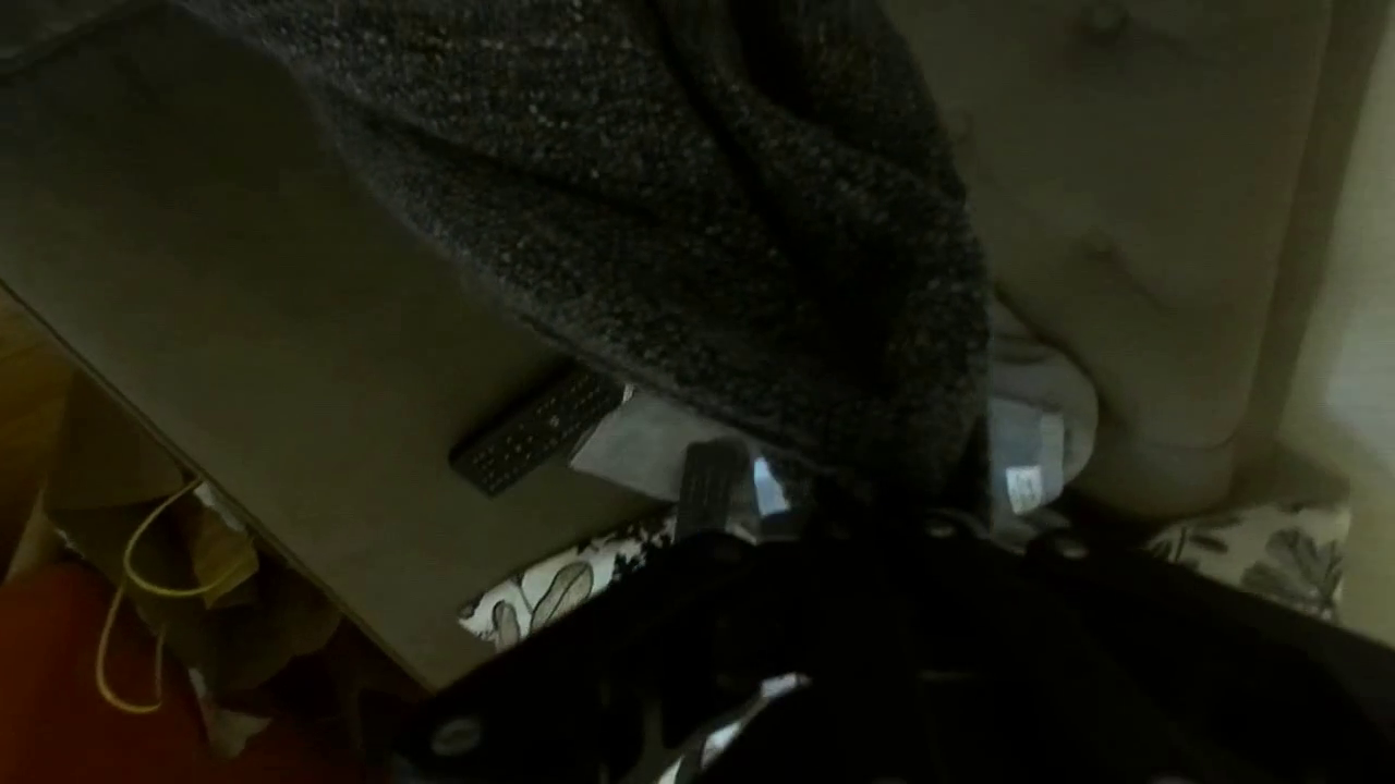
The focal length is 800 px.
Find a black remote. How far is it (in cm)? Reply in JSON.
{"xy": [533, 431], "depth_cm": 65.6}
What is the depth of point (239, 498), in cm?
65.6
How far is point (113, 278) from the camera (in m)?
0.535
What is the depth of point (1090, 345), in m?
0.613
